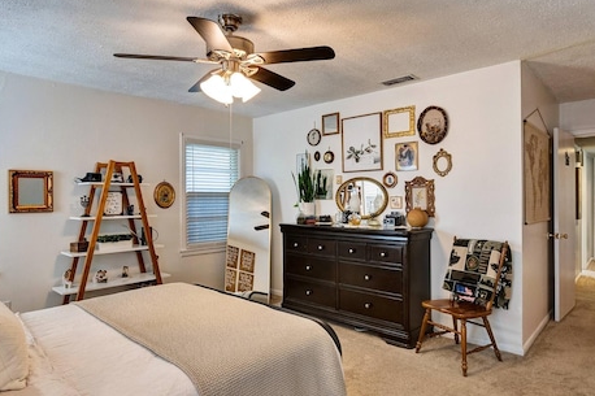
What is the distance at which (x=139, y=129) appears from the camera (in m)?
4.16

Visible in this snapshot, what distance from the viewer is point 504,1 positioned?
7.01ft

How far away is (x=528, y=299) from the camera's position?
3.28 meters

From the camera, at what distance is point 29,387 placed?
4.48 feet

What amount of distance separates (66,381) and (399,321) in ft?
8.60

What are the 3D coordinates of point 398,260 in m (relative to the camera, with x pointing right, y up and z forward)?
(0.87, -0.54, 3.38)

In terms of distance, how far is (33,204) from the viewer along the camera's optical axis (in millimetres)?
3481

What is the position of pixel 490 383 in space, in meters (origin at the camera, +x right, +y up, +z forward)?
(1.33, -1.28, 2.67)

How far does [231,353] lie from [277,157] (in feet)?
11.8

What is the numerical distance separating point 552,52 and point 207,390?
3215mm

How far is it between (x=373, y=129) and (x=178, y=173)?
2229mm

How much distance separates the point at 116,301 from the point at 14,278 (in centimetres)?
155

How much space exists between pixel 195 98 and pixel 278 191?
153 cm

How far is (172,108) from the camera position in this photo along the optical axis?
4416 millimetres

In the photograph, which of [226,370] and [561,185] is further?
[561,185]

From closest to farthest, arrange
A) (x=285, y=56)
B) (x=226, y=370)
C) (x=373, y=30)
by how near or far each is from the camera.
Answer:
(x=226, y=370)
(x=285, y=56)
(x=373, y=30)

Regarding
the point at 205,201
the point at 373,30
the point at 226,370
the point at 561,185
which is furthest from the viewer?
the point at 205,201

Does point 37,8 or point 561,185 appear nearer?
point 37,8

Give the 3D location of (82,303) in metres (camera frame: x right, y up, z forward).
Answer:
(-1.36, -0.67, 2.49)

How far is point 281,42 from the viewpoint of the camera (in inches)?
105

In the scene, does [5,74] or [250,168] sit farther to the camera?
[250,168]

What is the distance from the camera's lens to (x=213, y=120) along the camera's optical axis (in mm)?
4814

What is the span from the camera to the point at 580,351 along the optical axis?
126 inches
